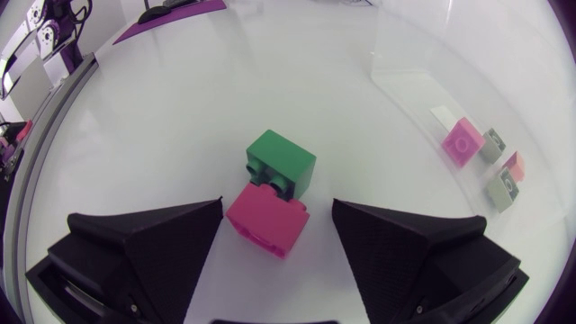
### How far is the surface at (157, 152) beyond the green brick at (281, 162) as seen from the camera? Measure in mm. Answer in a sentence.
The depth gap between the green brick at (281, 162) and the farther surface at (157, 152) is 43 mm.

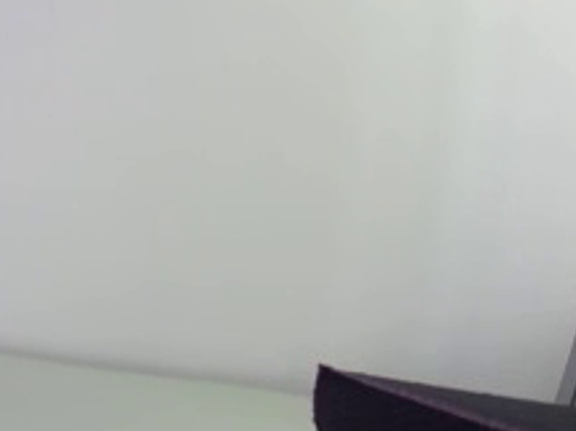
### How far is the surface at (379, 156) beyond the surface at (574, 386) as seen from the camera? Measure in mm. Answer in a sentence.
The depth gap between the surface at (574, 386) and the farther surface at (379, 156) is 129 mm.

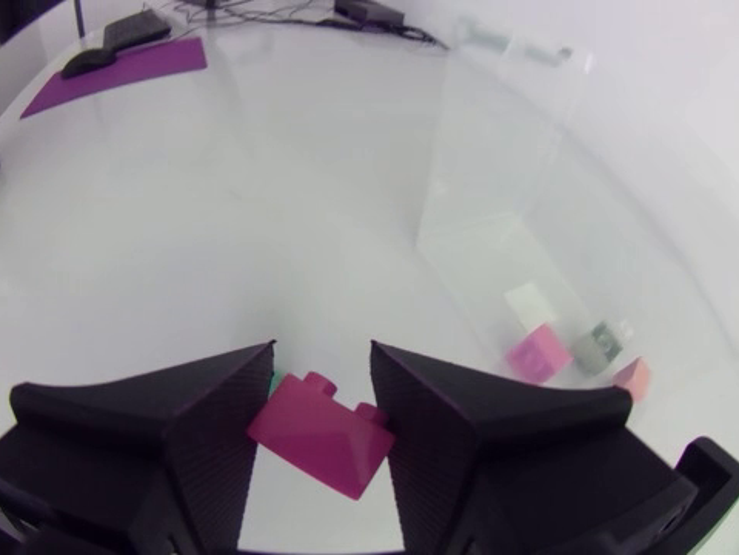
### How far is the white brick at (530, 302) beyond the grey brick at (599, 343) as seen from the camera? Measure in mm. Answer in a sentence.
The depth gap between the grey brick at (599, 343) and the farther white brick at (530, 302) is 44 mm.

